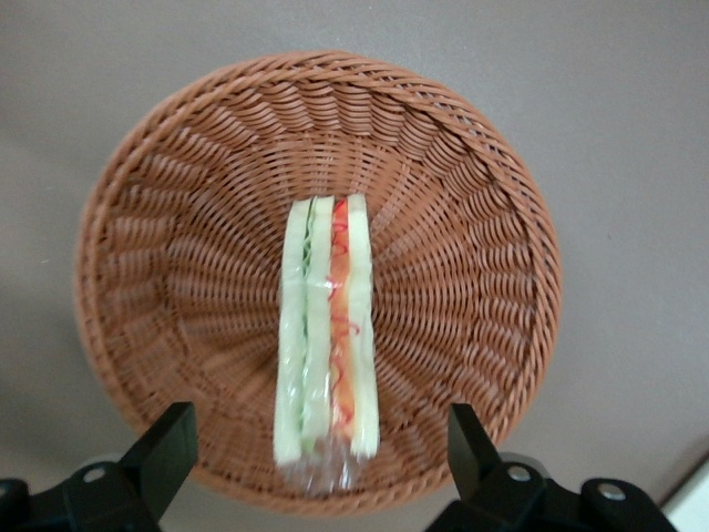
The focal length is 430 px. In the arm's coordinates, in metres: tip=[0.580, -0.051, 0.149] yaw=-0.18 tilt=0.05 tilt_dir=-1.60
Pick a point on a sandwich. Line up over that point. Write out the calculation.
Sandwich: at (328, 333)
Where the gripper would land: (332, 349)
Error right in the image: about -0.001 m
Error up in the image: about 0.008 m
Image right, in the arm's axes = (cos(yaw), sin(yaw)) = (cos(-0.18), sin(-0.18)) = (0.984, -0.179)
Image up, in the arm's axes = (-sin(yaw), cos(yaw)) = (0.179, 0.984)
Move = error right * image right + error up * image up = -0.001 * (0.984, -0.179) + 0.008 * (0.179, 0.984) = (0.000, 0.008) m
New position = tip + move = (0.580, -0.051) + (0.000, 0.008) = (0.580, -0.043) m
Distance to move = sqrt(0.000^2 + 0.008^2) = 0.008 m
Already lined up (within 0.02 m)? 0.008 < 0.02, so yes
